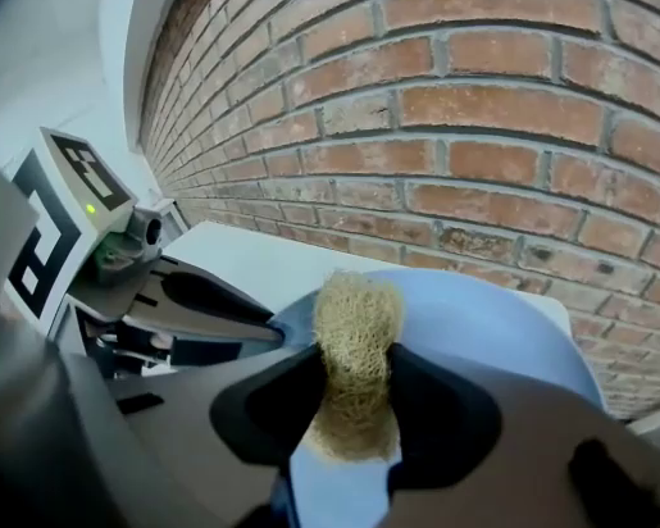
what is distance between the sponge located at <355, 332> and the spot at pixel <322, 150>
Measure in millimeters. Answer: approx. 301 mm
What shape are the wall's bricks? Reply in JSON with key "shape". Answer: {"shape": "rectangular"}
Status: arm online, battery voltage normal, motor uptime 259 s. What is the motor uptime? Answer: The motor uptime is 259 s.
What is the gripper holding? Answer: A tan, fibrous sponge
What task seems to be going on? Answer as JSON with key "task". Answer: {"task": "cleaning a plate"}
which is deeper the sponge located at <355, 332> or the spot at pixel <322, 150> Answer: the spot at pixel <322, 150>
